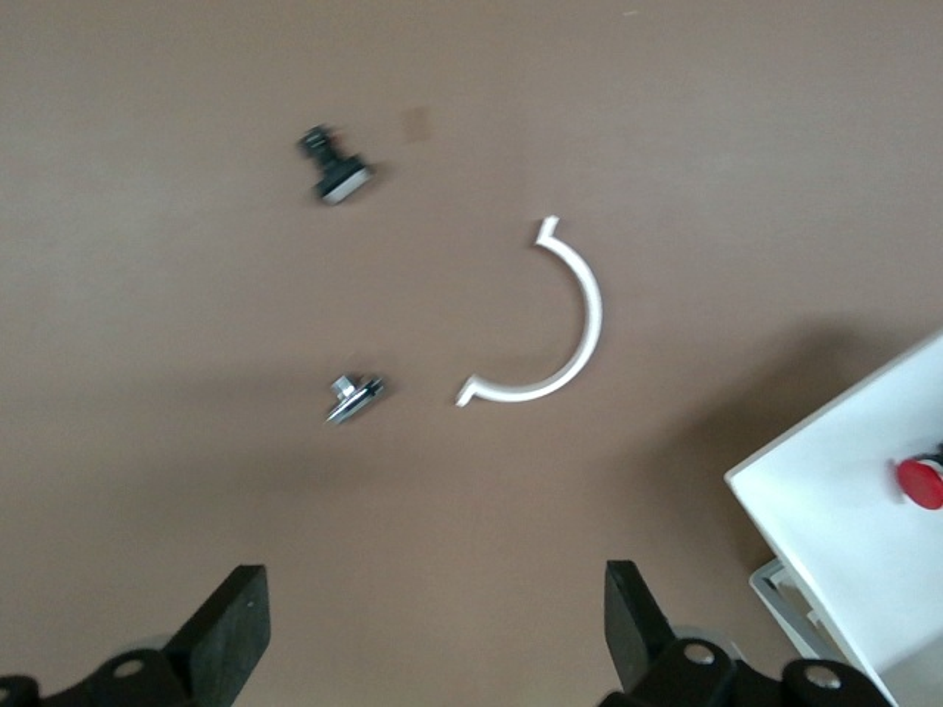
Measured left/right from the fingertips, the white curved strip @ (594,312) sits 12.1 cm to the right.
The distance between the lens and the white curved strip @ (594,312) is 53.7 cm.
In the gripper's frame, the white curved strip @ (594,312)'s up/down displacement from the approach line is 7.3 cm up.
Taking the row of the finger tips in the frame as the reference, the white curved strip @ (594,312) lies above it.
